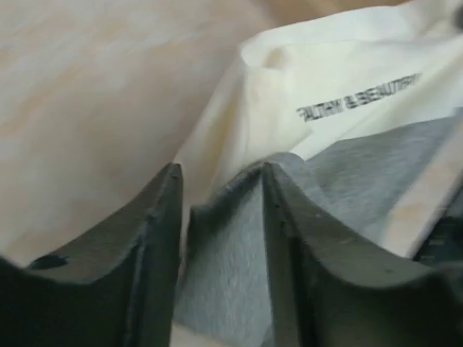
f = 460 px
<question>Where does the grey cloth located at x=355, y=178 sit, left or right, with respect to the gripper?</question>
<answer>Right!</answer>
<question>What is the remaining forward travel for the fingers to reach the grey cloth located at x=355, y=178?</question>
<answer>4.5 cm ahead.</answer>
